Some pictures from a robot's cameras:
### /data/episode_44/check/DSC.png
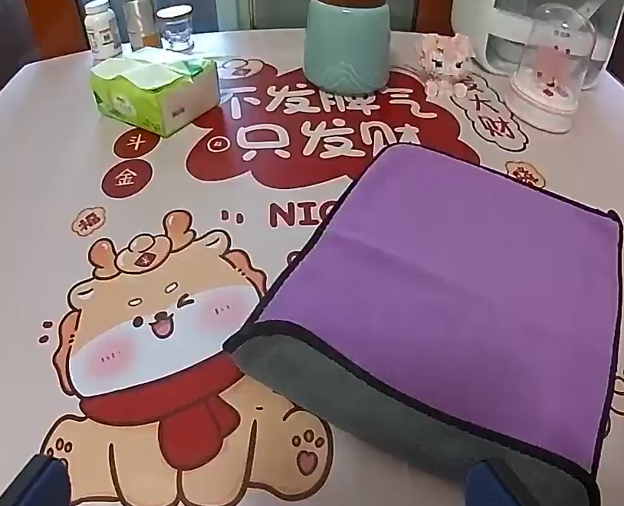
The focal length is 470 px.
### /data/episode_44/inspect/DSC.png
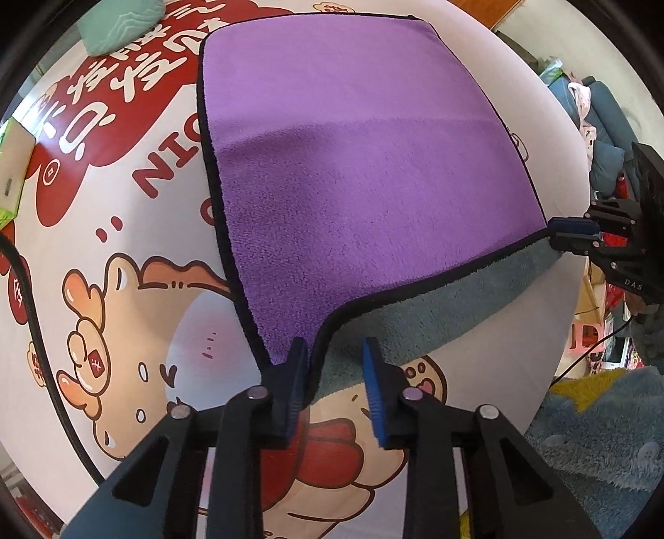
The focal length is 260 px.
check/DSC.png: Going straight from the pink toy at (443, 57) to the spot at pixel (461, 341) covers 402 mm.
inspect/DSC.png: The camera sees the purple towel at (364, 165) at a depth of 150 mm.
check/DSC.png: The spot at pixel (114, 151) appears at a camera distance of 507 mm.
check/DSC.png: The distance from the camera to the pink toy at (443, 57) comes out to 573 mm.
